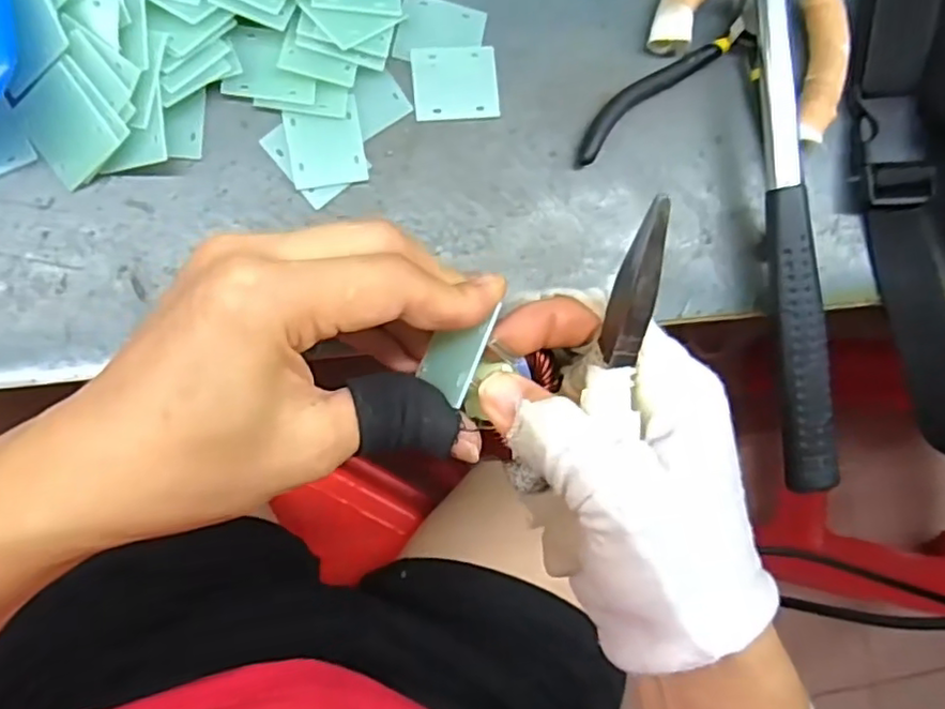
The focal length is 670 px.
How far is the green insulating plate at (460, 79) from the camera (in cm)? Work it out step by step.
Opposite edges: (412, 83), (498, 83)
Physical span ≈ 3.5 cm
Apparent span = 498 − 412 = 86 px
Depth = focal length × physical span ÷ apparent span = 670 × 3.5 ÷ 86 = 27.3 cm
